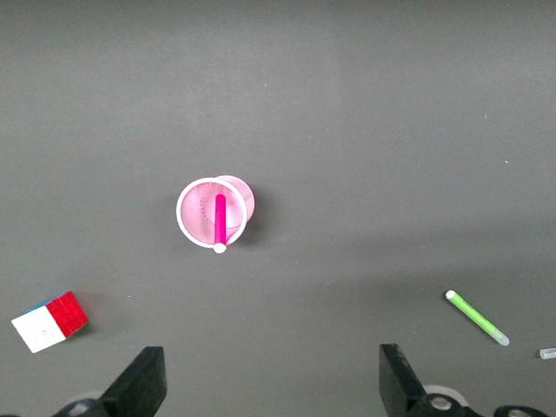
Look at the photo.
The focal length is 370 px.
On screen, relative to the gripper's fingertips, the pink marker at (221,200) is higher.
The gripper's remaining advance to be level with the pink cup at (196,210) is 365 mm.
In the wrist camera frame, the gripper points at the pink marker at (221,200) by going up.
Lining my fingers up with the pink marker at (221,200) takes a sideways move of 94 mm to the left.
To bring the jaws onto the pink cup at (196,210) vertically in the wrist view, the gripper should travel 60 mm up.
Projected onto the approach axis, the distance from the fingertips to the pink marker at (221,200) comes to 350 mm.
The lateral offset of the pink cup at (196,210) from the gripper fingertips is 134 mm to the left.
